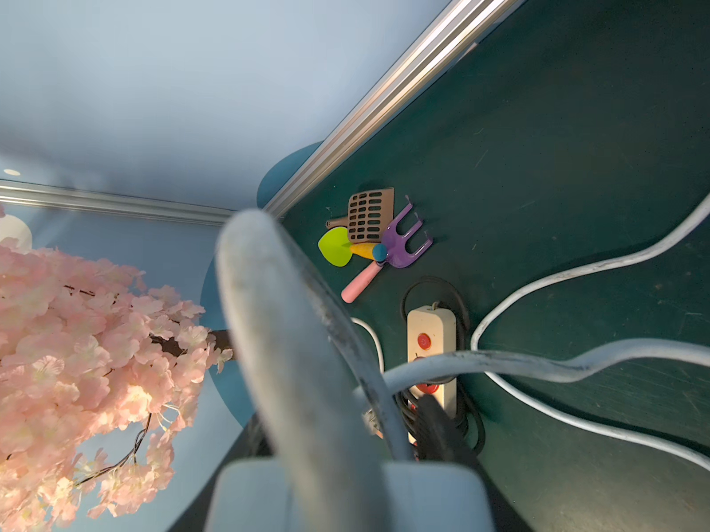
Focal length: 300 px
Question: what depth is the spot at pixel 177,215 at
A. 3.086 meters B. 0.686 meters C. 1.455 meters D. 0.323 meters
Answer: B.

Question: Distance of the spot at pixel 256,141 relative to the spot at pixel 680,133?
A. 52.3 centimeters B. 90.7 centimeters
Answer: A.

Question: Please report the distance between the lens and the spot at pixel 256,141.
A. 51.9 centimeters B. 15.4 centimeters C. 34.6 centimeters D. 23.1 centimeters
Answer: A.

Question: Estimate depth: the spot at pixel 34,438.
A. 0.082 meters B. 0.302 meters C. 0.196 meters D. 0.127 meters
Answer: B.

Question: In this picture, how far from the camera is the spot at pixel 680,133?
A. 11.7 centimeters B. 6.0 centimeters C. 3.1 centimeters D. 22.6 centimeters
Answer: D.

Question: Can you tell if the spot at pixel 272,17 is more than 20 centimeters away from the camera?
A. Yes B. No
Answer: A.

